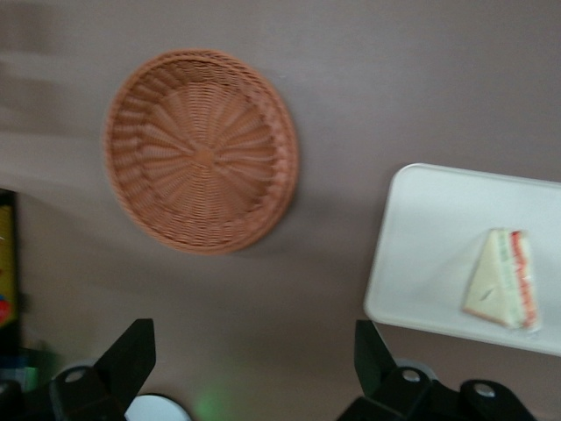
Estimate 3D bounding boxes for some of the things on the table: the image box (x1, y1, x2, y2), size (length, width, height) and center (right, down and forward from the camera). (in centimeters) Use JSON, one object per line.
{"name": "round wicker basket", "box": [104, 49, 298, 254], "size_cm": [28.1, 28.1, 6.1], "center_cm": [-11.5, -8.0, 51.4]}

